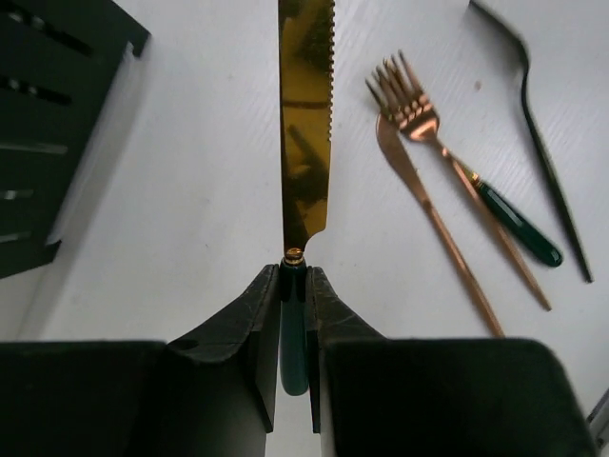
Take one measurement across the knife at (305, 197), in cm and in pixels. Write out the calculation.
True size ~ 1.5 cm
Edge pixels: (282, 197), (326, 197)
Size in pixels = 326 - 282 = 44 px
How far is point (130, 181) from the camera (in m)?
0.278
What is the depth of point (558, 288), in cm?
27.7
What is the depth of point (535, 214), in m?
0.270
